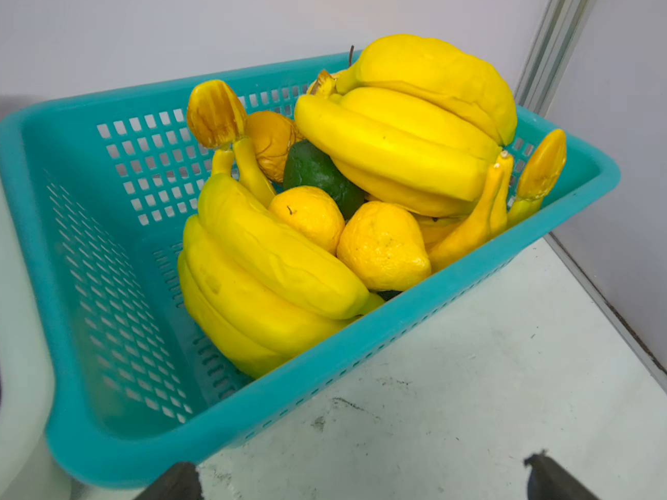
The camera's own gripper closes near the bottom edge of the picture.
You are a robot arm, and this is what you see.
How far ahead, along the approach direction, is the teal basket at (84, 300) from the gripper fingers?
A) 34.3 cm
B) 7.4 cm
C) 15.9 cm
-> B) 7.4 cm
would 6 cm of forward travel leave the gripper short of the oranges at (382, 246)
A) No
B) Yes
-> B) Yes
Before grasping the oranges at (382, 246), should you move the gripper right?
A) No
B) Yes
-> B) Yes
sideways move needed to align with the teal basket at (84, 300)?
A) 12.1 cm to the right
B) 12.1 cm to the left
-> B) 12.1 cm to the left
